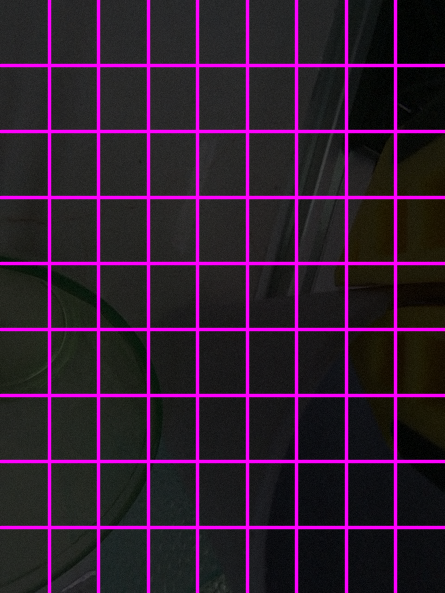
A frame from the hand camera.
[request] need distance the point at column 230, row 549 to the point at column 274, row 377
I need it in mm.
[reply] 31 millimetres or so.
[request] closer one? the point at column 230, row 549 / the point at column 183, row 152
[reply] Going with the point at column 230, row 549.
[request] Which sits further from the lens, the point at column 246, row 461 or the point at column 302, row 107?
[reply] The more distant is the point at column 302, row 107.
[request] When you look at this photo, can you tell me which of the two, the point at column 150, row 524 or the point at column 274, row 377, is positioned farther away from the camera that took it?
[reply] The point at column 150, row 524 sits farther back.
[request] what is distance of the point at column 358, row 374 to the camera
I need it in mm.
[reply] Its depth is about 77 millimetres.
